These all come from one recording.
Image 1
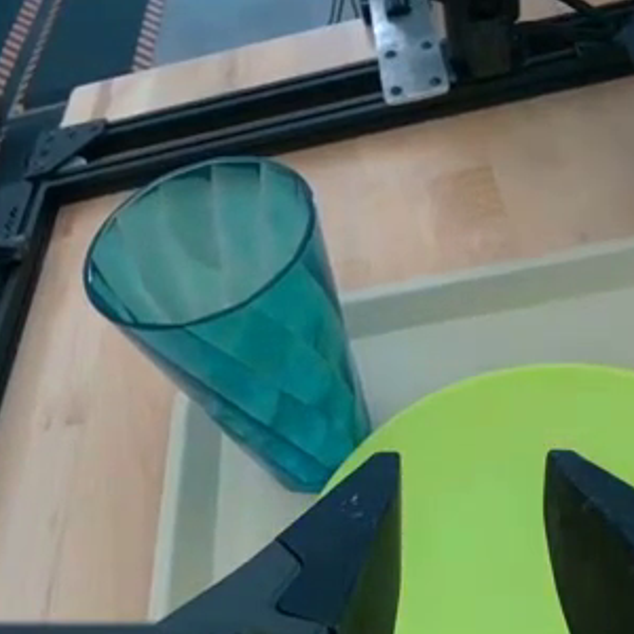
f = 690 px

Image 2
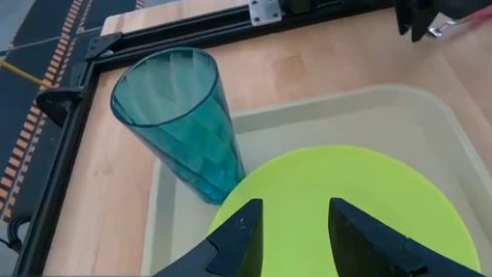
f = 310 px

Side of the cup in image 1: left.
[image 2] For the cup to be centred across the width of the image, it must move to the right.
